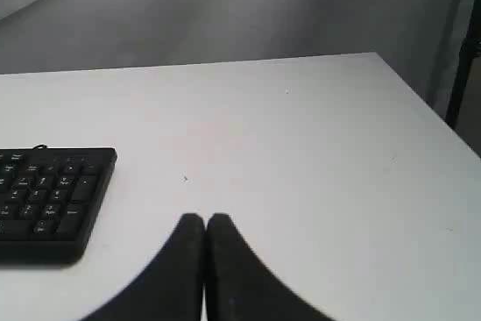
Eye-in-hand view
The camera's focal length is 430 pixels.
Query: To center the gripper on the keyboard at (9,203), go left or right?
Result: Left
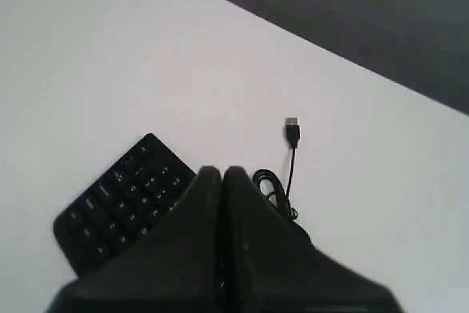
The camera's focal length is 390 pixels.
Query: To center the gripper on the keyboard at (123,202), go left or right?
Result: Left
